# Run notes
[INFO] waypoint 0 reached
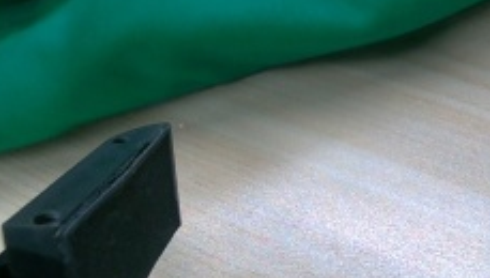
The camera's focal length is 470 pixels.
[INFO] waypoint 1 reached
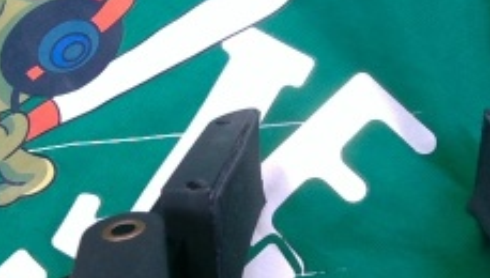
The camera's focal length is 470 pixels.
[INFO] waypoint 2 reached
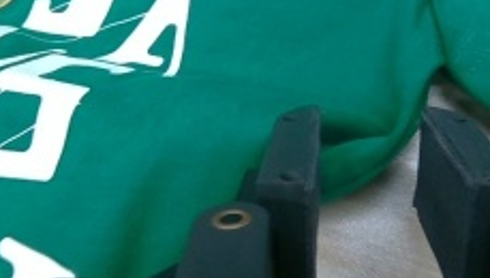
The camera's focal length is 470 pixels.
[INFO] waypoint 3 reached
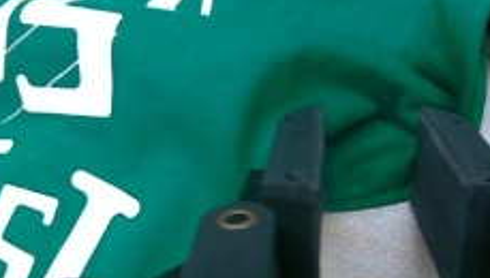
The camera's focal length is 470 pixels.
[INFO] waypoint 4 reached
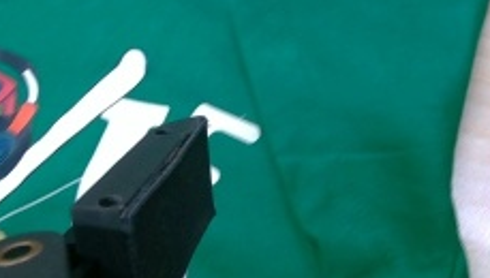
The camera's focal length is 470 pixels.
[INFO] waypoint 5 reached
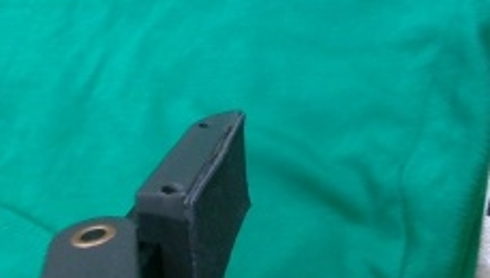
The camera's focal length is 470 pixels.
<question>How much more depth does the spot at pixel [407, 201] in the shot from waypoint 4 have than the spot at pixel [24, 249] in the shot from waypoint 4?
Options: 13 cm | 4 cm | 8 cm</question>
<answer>8 cm</answer>
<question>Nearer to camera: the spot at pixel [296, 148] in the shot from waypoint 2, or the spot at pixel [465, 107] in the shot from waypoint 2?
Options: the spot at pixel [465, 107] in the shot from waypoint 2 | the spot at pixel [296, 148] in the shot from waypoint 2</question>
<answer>the spot at pixel [296, 148] in the shot from waypoint 2</answer>
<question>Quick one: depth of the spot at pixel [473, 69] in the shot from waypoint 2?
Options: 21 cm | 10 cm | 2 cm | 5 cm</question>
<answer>10 cm</answer>
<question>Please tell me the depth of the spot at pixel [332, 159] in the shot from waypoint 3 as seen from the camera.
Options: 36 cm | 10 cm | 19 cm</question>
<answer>10 cm</answer>
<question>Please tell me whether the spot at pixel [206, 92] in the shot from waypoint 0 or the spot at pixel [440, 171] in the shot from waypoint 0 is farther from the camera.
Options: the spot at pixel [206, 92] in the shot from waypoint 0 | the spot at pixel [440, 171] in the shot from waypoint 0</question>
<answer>the spot at pixel [206, 92] in the shot from waypoint 0</answer>
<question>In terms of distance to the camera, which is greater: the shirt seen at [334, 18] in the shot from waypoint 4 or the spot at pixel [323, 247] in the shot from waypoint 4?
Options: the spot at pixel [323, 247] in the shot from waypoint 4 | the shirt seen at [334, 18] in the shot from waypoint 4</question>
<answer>the shirt seen at [334, 18] in the shot from waypoint 4</answer>
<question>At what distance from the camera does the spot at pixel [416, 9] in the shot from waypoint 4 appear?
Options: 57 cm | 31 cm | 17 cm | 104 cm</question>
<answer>17 cm</answer>
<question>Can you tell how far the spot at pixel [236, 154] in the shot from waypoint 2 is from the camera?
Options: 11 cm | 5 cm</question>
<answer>11 cm</answer>
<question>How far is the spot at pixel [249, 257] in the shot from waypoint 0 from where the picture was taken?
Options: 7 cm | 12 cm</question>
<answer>12 cm</answer>
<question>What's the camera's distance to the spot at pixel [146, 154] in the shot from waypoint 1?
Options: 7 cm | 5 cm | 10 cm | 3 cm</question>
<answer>10 cm</answer>
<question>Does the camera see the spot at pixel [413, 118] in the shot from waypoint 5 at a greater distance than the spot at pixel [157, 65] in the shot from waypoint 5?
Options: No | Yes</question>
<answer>No</answer>
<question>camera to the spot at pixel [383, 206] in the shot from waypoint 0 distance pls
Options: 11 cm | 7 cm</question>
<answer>11 cm</answer>
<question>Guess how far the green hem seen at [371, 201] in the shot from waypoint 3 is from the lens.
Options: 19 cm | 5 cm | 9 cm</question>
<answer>9 cm</answer>
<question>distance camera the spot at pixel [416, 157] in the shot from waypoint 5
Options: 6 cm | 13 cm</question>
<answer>13 cm</answer>
